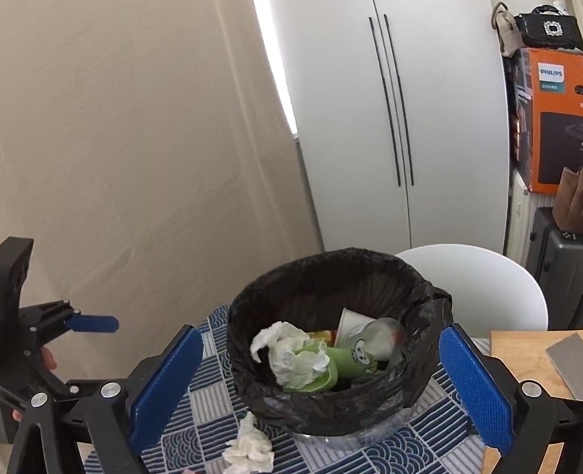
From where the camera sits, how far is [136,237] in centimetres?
70.6

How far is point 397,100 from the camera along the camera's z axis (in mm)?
1106

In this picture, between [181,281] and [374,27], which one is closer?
[181,281]

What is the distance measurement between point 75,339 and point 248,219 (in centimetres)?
75.2

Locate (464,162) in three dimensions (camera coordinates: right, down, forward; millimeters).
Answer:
(748, -334, 1101)

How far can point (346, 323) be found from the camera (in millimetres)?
409

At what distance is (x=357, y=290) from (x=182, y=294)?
0.603 meters

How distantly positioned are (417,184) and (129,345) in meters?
1.290

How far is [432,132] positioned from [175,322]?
121.5 centimetres

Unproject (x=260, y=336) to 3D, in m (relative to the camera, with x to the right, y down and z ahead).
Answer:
(-0.040, 0.124, 0.352)

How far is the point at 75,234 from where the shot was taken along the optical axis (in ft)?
1.806

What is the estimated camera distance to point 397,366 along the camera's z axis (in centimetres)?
22.3

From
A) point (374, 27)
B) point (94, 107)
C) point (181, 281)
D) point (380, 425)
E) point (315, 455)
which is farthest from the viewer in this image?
point (374, 27)

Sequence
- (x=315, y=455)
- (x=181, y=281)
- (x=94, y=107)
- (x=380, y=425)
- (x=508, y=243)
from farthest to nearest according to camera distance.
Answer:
(x=508, y=243), (x=181, y=281), (x=94, y=107), (x=315, y=455), (x=380, y=425)

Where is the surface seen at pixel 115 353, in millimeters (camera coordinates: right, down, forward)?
(-463, 295, 625)

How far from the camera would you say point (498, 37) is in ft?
2.444

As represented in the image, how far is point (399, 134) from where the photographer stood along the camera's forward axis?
1179 mm

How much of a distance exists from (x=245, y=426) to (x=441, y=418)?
0.281m

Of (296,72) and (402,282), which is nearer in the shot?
(402,282)

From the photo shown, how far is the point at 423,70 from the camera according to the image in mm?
982

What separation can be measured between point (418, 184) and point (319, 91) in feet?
2.054

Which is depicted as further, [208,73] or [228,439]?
[208,73]

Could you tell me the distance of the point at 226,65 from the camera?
960mm
